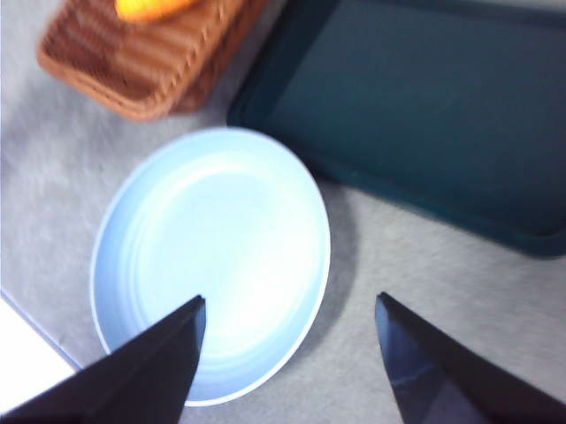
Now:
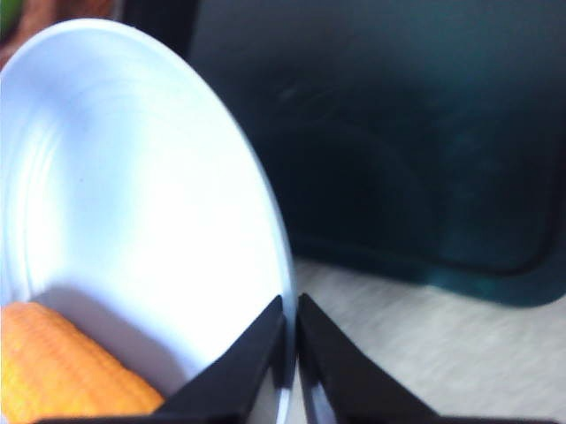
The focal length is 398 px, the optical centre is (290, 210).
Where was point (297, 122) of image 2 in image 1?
[414, 110]
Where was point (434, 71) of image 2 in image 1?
[524, 107]
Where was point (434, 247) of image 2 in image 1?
[491, 214]
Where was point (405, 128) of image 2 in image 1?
[493, 136]
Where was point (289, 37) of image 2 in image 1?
[426, 55]
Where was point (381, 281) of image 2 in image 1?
[443, 229]
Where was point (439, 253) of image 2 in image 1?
[493, 218]
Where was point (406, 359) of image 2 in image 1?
[446, 284]
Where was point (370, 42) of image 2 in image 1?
[485, 77]
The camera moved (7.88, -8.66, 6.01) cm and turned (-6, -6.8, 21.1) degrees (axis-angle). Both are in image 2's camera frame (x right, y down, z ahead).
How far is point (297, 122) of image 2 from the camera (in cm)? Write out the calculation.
In image 1: (414, 110)
Lens distortion: small
With the camera's turn undone = (414, 110) rotated by (6, 6.8, -21.1) degrees = (416, 9)
Parallax in x = 416 - 297 = 119 px
Pixels from centre = 416 - 290 = 126 px
Depth = (focal length · move right - pixels from centre · move ahead) / parallax = (398 · 7.88 - 126 · 6.01) / 119 = (3136.24 - 757.26) / 119 = 2378.98 / 119 = 20.0 cm
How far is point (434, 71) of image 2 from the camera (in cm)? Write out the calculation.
In image 1: (524, 107)
Lens distortion: small
With the camera's turn undone = (524, 107) rotated by (6, 6.8, -21.1) degrees = (535, -46)
Parallax in y = -46 - 71 = -117 px
Pixels from centre = -46 - 210 = -256 px
Depth = (focal length · move down - pixels from centre · move ahead) / parallax = (398 · (-8.66) - (-256) · 6.01) / (-117) = (-3446.68 - (-1538.56)) / (-117) = -1908.12 / (-117) = 16.3 cm
